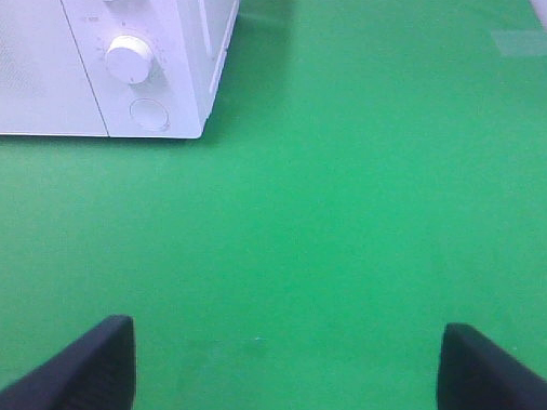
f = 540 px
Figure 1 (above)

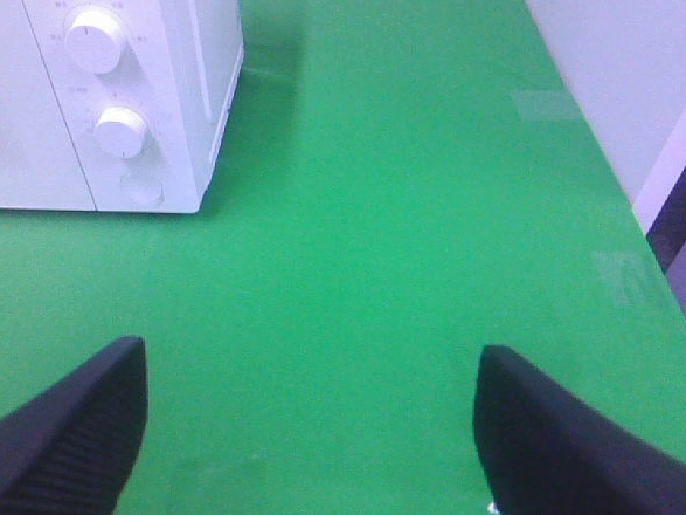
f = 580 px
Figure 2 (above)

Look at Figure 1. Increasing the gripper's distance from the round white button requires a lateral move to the right.
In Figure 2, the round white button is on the left.
